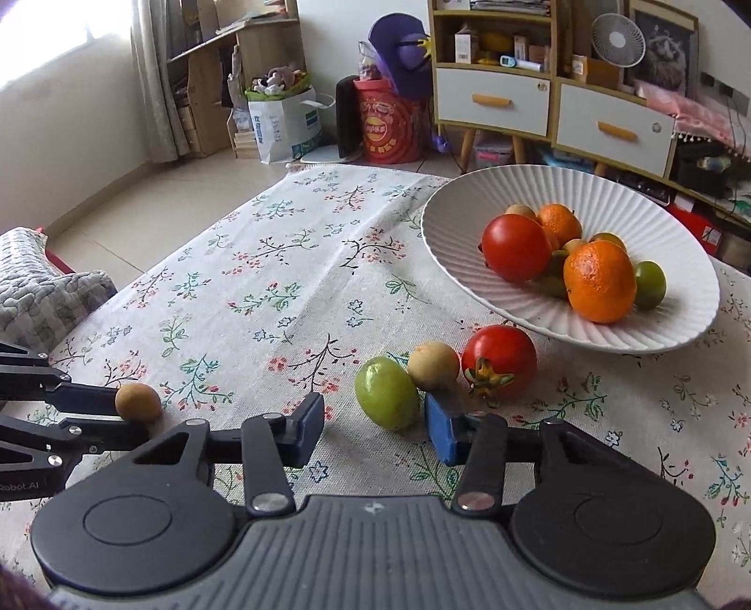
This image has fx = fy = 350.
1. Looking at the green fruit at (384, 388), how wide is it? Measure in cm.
Approximately 3.3 centimeters.
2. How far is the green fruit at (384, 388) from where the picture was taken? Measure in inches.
Approximately 5.5 inches.
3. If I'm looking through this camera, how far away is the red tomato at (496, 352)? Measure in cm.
Approximately 14.7 centimeters.
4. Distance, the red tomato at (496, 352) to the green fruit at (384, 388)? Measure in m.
Approximately 0.052 meters.
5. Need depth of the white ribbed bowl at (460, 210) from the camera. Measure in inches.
Approximately 9.2 inches.
